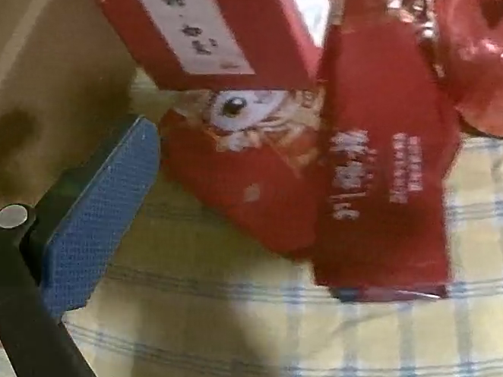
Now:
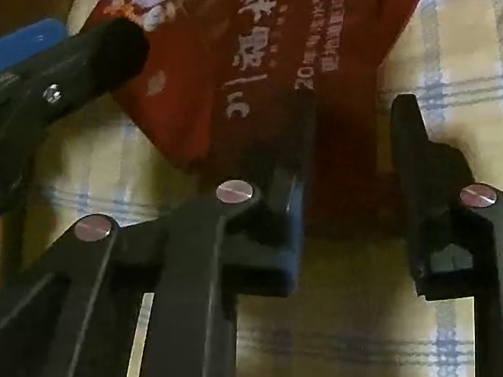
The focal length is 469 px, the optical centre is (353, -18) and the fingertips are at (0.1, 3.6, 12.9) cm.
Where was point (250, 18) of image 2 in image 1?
[344, 155]
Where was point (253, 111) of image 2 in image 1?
[361, 215]
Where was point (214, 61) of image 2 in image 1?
[308, 181]
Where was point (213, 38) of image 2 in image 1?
[300, 164]
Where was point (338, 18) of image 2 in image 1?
[417, 160]
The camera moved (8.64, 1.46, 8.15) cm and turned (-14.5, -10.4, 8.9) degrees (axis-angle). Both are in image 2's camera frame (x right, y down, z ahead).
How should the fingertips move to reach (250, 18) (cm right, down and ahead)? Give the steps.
Same point in image 1: (344, 155)
Lens distortion: small
Corrected for the turn = (344, 155) rotated by (14.5, 10.4, -8.9) degrees = (445, 24)
Parallax in x = 445 - 250 = 195 px
Pixels from centre = 445 - 353 = 92 px
Depth = (focal length × move right - pixels from centre × move ahead) / parallax = (469 × 8.64 - 92 × 8.15) / 195 = (4052.16 - 749.8) / 195 = 3302.36 / 195 = 16.9 cm
Right of the camera = (x - centre x) × depth / focal length = (250 - 353) × 16.9 / 469 = -3.7 cm
Down from the camera = (y - centre y) × depth / focal length = (18 - (-18)) × 16.9 / 469 = 1.3 cm
From the fingertips = (right, down, depth) - fingertips = (-3.7, 1.3, 16.9) - (0.1, 3.6, 12.9) = (-3.8, -2.3, 4.0) cm
Between the fingers? no
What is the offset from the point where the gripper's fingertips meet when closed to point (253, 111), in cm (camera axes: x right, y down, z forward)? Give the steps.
Same point in image 1: (361, 215)
Lens distortion: large, but it mostly cancels out here
Corrected for the turn = (361, 215) rotated by (14.5, 10.4, -8.9) degrees = (468, 75)
Parallax in x = 468 - 253 = 215 px
Pixels from centre = 468 - 353 = 115 px
Depth = (focal length × move right - pixels from centre × move ahead) / parallax = (469 × 8.64 - 115 × 8.15) / 215 = (4052.16 - 937.25) / 215 = 3114.91 / 215 = 14.5 cm
Right of the camera ≈ -3.2 cm
Down from the camera ≈ 4.2 cm
From the fingertips = (right, down, depth) - fingertips = (-3.2, 4.2, 14.5) - (0.1, 3.6, 12.9) = (-3.3, 0.6, 1.6) cm
Between the fingers? maybe
